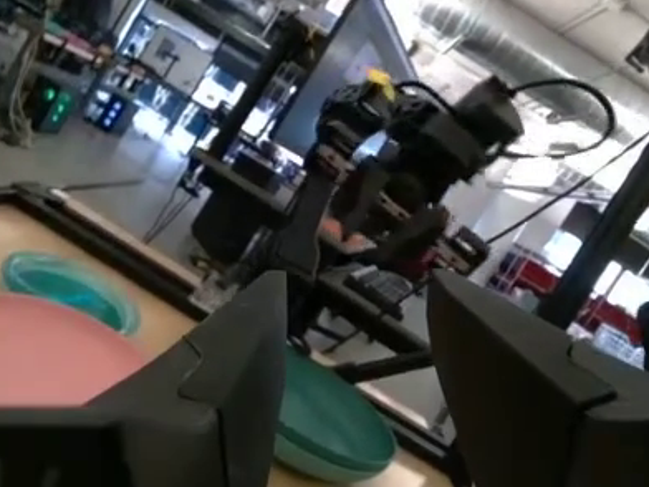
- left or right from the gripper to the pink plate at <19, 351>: left
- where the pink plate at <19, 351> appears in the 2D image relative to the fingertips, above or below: below
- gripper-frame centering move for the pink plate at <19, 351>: left: 25.4 centimetres, down: 21.5 centimetres
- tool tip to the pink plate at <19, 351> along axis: 28.8 centimetres
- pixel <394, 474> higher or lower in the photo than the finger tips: lower
